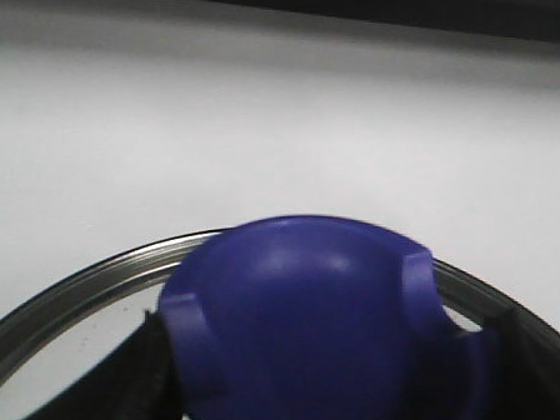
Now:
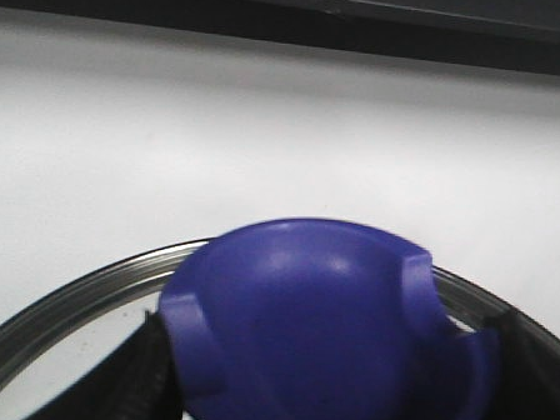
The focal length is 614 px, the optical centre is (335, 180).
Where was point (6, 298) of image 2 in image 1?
out of view
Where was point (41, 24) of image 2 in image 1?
out of view
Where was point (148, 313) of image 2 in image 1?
on the gripper
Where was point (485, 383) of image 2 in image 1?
on the gripper
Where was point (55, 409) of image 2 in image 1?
on the gripper
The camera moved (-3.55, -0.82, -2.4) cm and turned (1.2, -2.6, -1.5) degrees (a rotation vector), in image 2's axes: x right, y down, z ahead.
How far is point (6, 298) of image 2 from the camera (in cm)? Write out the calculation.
Match in image 1: out of view, so can't triangulate
Estimated depth ≈ 33.0 cm
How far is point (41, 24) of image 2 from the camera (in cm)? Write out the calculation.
Match in image 1: out of view, so can't triangulate
Estimated depth ≈ 27.5 cm
